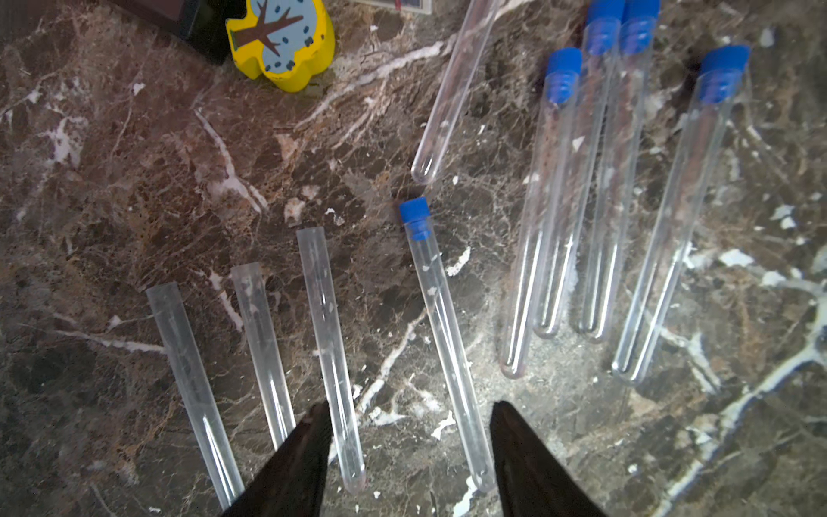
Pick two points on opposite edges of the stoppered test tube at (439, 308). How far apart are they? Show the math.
True span ≈ 16.7 cm
Edge pixels: (411, 200), (488, 490)
Apparent span = sqrt((488 - 411)^2 + (490 - 200)^2) = 300 px
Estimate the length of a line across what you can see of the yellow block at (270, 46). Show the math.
True span ≈ 5.6 cm
Edge pixels: (230, 46), (334, 46)
Apparent span = 334 - 230 = 104 px
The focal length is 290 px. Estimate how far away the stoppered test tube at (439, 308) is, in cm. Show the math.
Distance from the camera = focal length * true span / apparent span = 290 * 16.7 / 300 = 16.1 cm
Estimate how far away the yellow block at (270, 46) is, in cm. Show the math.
Distance from the camera = focal length * true span / apparent span = 290 * 5.6 / 104 = 15.6 cm
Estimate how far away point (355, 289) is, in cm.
17.4
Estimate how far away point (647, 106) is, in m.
0.151
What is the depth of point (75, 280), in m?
0.195
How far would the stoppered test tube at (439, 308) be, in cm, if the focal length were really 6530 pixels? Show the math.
Distance from the camera = focal length * true span / apparent span = 6530 * 16.7 / 300 = 363.5 cm
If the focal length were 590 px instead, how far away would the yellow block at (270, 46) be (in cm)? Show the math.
Distance from the camera = focal length * true span / apparent span = 590 * 5.6 / 104 = 31.8 cm
